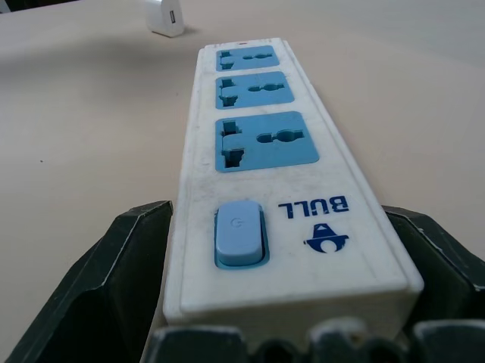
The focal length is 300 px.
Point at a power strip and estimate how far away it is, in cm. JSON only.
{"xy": [285, 245], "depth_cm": 7.0}
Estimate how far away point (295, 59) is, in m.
0.157
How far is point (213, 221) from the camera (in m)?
0.076
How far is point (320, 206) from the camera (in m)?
0.077
